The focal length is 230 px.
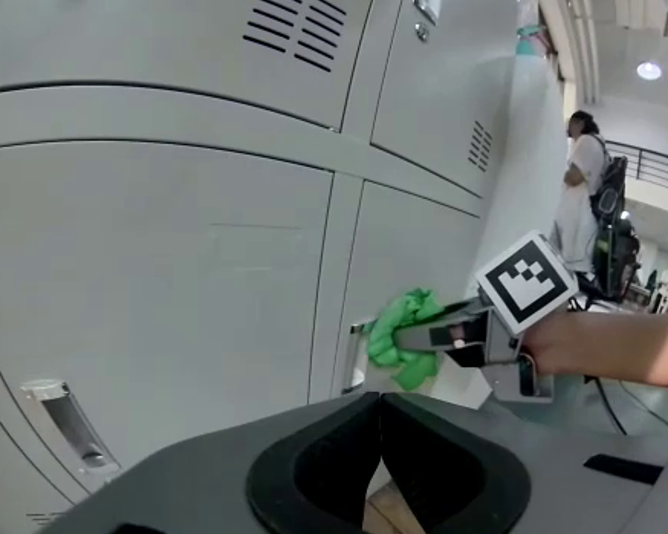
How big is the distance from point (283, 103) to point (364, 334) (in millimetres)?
236

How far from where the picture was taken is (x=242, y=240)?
15.7cm

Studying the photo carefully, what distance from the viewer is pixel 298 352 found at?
0.21m

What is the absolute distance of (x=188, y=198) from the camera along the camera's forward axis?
0.13m

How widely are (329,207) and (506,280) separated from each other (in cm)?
16.0

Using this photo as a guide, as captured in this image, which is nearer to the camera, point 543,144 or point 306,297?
point 306,297

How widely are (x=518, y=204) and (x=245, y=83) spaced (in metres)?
0.45

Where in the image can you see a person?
[586,181]

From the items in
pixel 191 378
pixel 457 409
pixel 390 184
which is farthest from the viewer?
pixel 390 184

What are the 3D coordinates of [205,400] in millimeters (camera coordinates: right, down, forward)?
(-113, 111, 172)

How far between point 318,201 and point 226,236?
0.236ft

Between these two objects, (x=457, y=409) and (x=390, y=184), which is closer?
(x=457, y=409)

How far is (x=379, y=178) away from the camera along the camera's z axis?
8.00 inches

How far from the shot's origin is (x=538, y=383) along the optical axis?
6.35 inches

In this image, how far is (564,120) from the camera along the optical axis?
1.269 feet

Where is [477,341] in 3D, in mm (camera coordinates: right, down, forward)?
(137, 72, 188)

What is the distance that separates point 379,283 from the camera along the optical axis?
249 millimetres

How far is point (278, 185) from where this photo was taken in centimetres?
15.8
